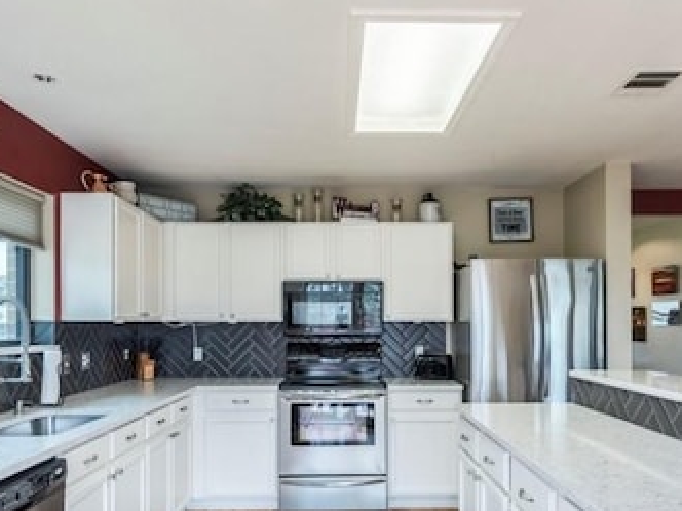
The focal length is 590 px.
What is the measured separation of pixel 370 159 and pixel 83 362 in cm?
228

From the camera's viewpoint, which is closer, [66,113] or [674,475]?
[674,475]

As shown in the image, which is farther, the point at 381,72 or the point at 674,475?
the point at 381,72

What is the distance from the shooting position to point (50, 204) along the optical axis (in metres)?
3.48

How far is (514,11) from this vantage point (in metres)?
2.12

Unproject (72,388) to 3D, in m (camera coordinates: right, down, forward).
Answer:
(-1.63, 0.82, 3.57)

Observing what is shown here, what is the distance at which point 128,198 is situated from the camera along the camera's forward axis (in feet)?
13.5

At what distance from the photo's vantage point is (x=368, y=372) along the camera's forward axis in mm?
4586

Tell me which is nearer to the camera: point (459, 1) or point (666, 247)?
point (459, 1)

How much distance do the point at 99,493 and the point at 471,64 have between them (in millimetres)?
2514

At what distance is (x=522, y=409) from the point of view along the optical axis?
9.38 feet

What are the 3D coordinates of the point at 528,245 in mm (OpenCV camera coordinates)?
(1566, -72, 4944)

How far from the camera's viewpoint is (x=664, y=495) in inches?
58.3

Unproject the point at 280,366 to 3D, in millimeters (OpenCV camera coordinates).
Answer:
(-487, 903, 4721)

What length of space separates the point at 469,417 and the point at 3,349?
2.32m

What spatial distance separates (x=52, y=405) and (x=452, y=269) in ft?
9.53

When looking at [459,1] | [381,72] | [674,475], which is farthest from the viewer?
[381,72]

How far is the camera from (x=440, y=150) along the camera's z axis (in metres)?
3.87

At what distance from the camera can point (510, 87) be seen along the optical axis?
2799 millimetres

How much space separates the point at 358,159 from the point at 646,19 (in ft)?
6.92

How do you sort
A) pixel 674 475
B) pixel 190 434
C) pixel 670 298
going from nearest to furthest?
pixel 674 475, pixel 190 434, pixel 670 298

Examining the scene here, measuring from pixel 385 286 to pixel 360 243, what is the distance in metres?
0.38

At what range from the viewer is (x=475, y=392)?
159 inches
